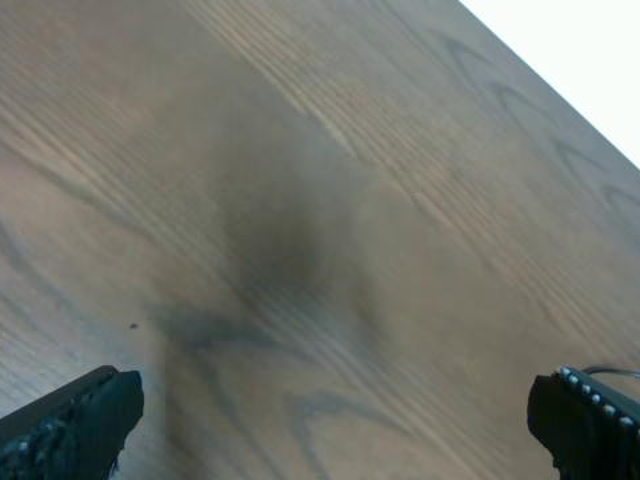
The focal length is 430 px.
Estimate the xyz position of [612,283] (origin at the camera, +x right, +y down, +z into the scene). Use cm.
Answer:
(34.6, 5.1, 49.4)

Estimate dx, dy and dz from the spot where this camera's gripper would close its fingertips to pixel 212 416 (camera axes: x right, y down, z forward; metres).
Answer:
(-0.072, 0.079, 0.184)

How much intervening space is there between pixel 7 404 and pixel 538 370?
41.1 centimetres

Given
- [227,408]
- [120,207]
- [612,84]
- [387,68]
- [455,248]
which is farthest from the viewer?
[612,84]

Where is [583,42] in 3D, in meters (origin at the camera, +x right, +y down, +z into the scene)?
(0.341, -0.256, 0.541)

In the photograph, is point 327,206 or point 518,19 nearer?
point 327,206

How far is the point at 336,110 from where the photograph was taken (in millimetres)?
421

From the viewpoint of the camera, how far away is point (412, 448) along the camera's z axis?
1.060 feet

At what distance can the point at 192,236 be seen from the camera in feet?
1.042

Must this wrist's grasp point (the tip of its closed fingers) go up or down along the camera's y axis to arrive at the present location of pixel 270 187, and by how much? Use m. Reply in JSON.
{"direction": "up", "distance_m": 0.077}

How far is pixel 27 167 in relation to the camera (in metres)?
0.292

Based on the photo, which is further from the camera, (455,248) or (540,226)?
(540,226)

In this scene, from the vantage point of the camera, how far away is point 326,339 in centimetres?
32.8

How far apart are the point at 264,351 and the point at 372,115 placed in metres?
0.261

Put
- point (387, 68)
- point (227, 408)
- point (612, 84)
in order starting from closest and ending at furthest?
point (227, 408) < point (387, 68) < point (612, 84)

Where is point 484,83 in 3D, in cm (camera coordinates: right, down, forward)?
(21.0, -19.9, 54.1)

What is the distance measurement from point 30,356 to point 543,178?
0.533 meters

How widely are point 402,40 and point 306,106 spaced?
184 millimetres

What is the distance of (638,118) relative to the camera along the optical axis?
57.0 cm

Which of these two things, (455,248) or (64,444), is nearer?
(64,444)

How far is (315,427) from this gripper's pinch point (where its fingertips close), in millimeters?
228

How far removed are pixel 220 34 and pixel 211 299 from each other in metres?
0.249

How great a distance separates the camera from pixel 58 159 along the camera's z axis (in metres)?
0.302

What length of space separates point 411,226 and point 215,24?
259mm

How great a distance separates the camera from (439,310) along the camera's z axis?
1.249 feet

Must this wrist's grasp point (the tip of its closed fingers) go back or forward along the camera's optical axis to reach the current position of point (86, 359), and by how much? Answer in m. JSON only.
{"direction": "forward", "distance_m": 0.169}

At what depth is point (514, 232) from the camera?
458 millimetres
